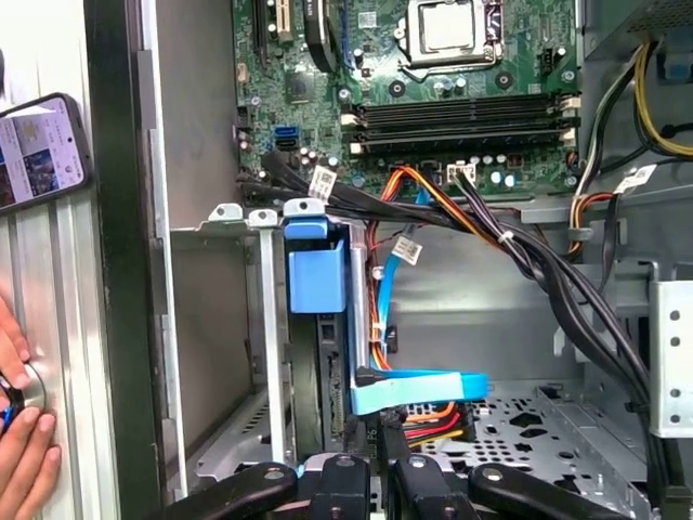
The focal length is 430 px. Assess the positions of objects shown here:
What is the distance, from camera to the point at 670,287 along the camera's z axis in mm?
160

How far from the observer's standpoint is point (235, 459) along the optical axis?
209 millimetres

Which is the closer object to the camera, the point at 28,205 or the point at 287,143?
the point at 287,143

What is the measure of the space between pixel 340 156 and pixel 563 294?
179mm

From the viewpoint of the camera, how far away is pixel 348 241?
0.193 metres

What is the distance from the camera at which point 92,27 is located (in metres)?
0.167

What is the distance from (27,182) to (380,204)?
30.4 centimetres

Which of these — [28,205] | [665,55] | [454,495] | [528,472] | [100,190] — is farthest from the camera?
[28,205]

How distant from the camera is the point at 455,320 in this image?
1.087 ft

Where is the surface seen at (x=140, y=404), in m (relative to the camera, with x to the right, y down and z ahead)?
(-0.084, 0.057, 0.174)

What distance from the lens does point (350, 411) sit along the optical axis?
19.4 cm

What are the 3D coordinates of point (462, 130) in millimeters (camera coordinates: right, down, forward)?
(81, -93, 297)

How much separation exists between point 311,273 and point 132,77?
4.14 inches

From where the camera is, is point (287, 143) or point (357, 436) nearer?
point (357, 436)

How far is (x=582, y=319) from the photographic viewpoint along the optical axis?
0.207m

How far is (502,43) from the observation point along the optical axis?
0.299m

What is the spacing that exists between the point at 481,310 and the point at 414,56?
0.633 ft
